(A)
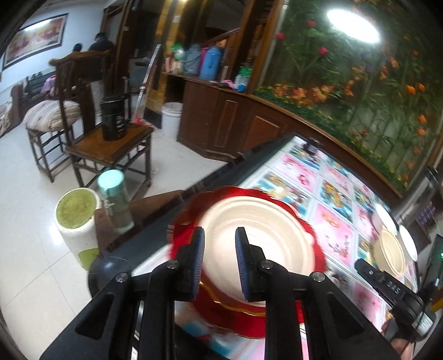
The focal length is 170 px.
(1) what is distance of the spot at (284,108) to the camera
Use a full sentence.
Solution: The z-distance from the camera to the spot at (284,108) is 120.7 cm.
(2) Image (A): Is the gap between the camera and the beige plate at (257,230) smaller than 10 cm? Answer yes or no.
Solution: no
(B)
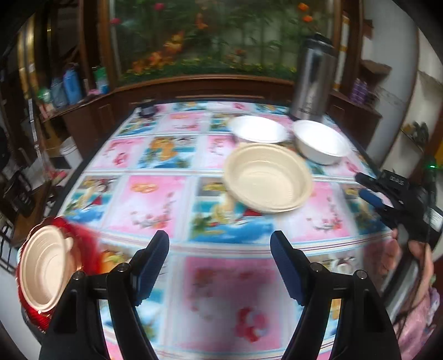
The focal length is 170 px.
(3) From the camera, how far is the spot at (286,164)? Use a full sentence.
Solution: From the lens, the spot at (286,164) is about 29.2 cm away.
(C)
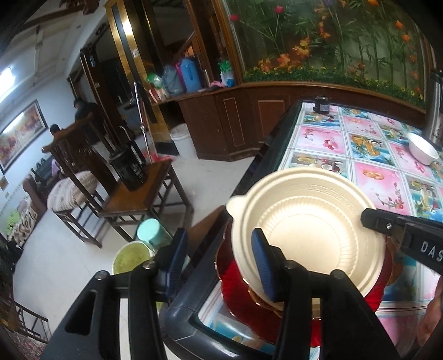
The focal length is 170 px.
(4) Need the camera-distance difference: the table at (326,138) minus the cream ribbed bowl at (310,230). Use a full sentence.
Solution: The depth gap between the cream ribbed bowl at (310,230) and the farther table at (326,138) is 21.1 cm.
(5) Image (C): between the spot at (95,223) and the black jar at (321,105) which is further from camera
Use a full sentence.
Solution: Between the spot at (95,223) and the black jar at (321,105), the one lying at greater depth is the spot at (95,223).
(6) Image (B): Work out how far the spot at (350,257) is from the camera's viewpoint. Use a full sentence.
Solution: In camera coordinates, the spot at (350,257) has a depth of 19.0 cm.
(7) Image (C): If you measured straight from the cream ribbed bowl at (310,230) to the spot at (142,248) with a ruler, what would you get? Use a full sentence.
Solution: In the real scene, the cream ribbed bowl at (310,230) and the spot at (142,248) are separated by 74.0 cm, point to point.
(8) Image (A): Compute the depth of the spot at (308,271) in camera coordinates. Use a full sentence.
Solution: The spot at (308,271) has a depth from the camera of 15.0 cm.
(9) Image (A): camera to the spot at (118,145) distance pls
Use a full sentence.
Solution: From where the picture was taken, the spot at (118,145) is about 73.8 cm away.
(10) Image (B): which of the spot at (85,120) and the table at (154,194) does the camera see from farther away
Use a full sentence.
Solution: Depth comparison of the spot at (85,120) and the table at (154,194): the farther is the spot at (85,120).
